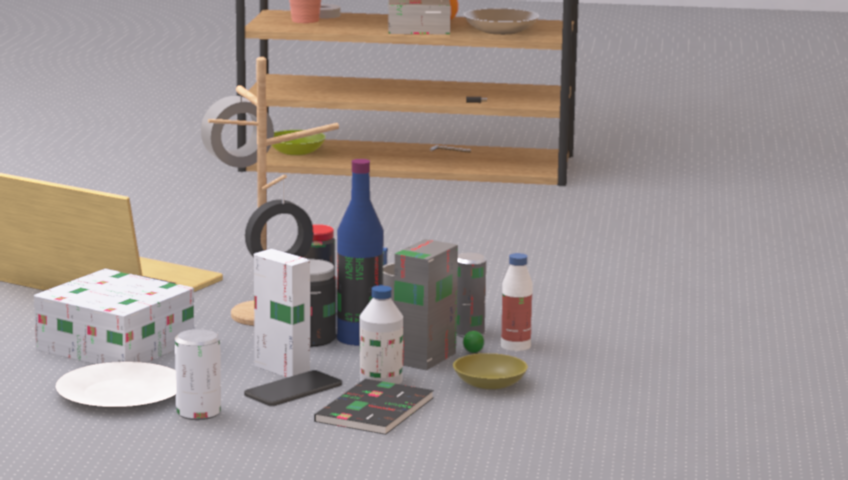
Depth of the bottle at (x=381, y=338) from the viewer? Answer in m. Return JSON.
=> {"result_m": 3.32}
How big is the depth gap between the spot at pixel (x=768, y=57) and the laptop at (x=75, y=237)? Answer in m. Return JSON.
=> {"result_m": 2.19}
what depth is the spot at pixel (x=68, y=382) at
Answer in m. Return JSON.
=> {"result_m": 3.30}
